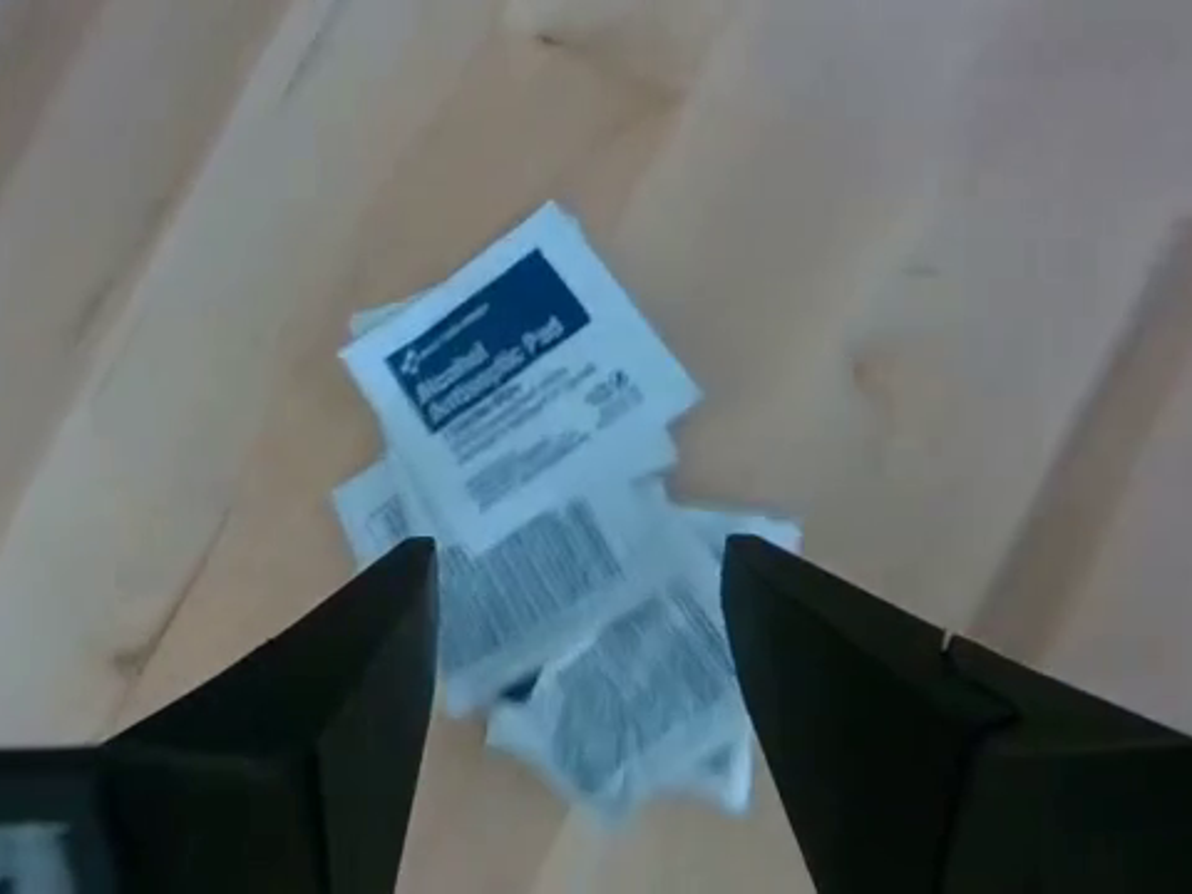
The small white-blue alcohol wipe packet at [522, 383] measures 2.0 inches across.
